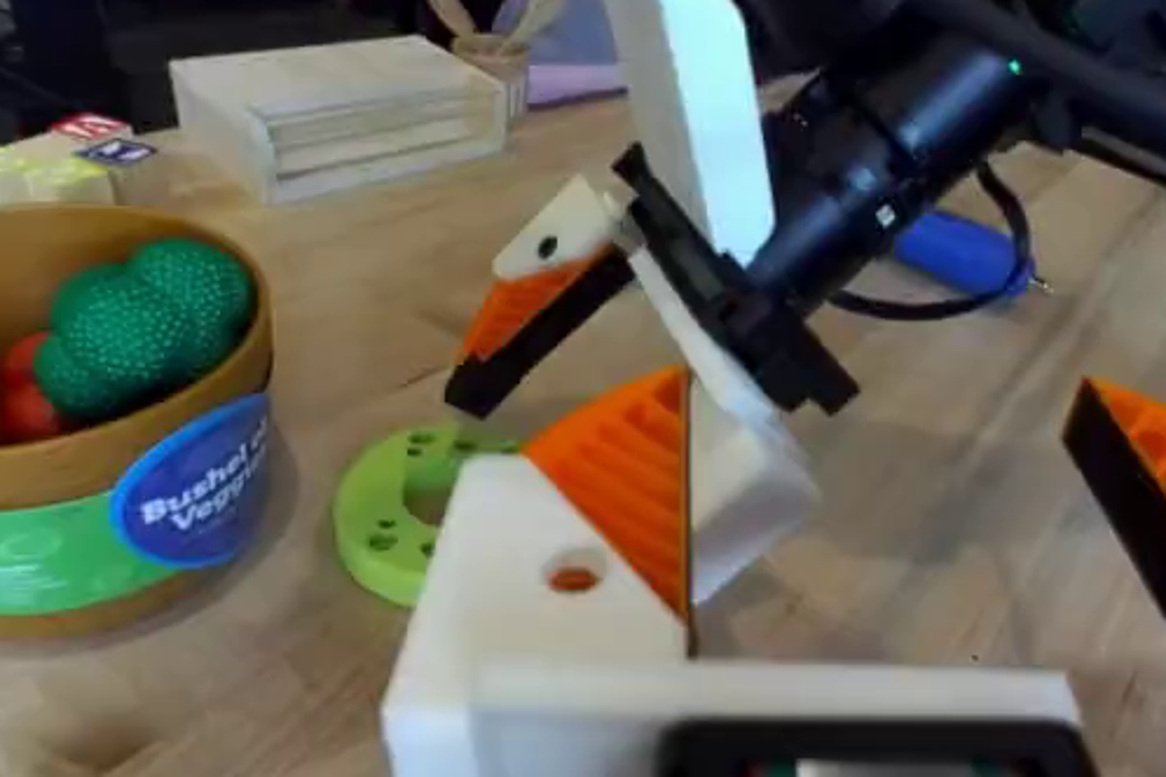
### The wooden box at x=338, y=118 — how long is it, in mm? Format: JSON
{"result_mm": 208}

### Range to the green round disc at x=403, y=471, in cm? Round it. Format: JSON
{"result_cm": 35}

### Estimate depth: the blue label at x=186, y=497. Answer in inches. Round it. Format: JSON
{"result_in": 11}

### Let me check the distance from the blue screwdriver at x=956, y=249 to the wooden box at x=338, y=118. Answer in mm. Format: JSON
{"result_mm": 418}

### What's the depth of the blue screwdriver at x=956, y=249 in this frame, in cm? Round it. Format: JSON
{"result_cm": 58}

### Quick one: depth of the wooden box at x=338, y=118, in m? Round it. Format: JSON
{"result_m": 0.55}

